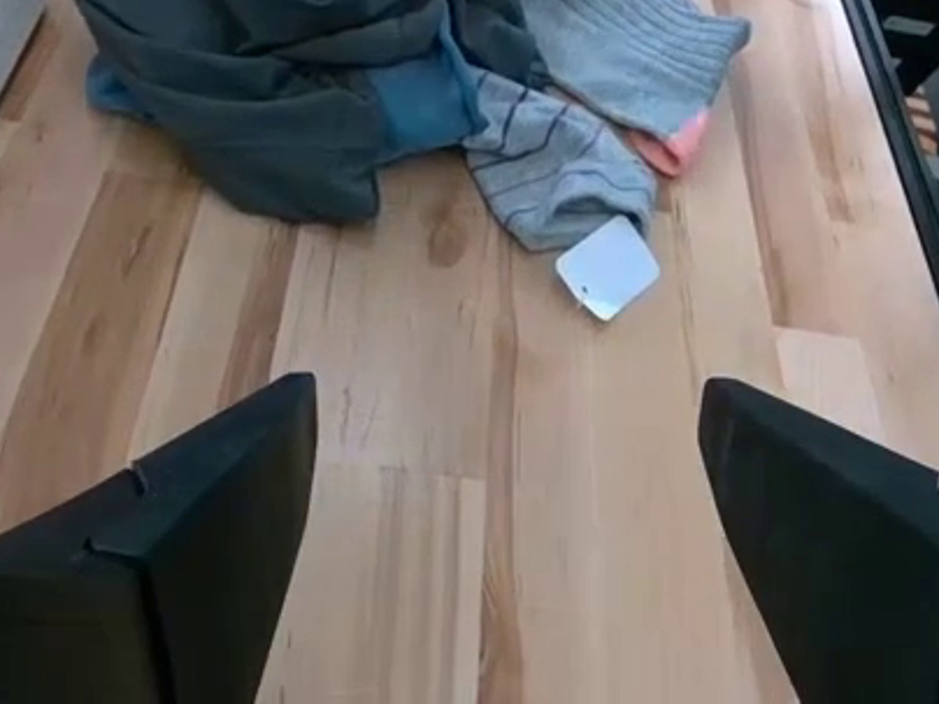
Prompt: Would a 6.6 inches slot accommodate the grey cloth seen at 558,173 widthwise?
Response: yes

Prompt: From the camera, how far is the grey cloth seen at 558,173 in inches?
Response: 14.1

